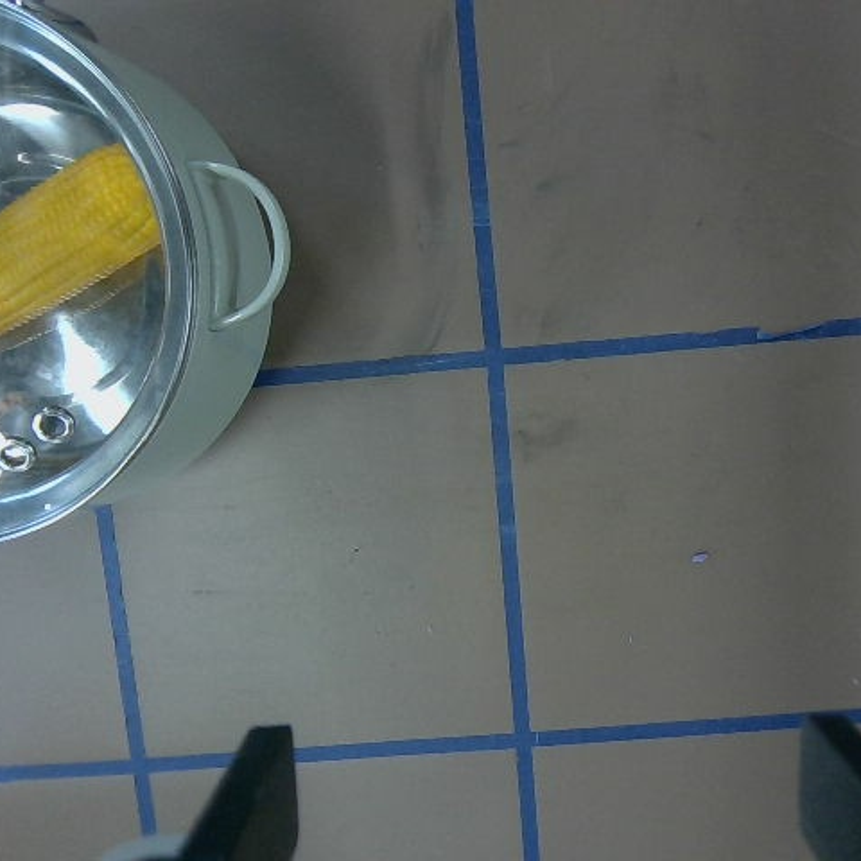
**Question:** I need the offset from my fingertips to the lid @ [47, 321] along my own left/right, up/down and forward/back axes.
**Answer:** 23.4 centimetres to the left, then 8.9 centimetres up, then 27.3 centimetres forward

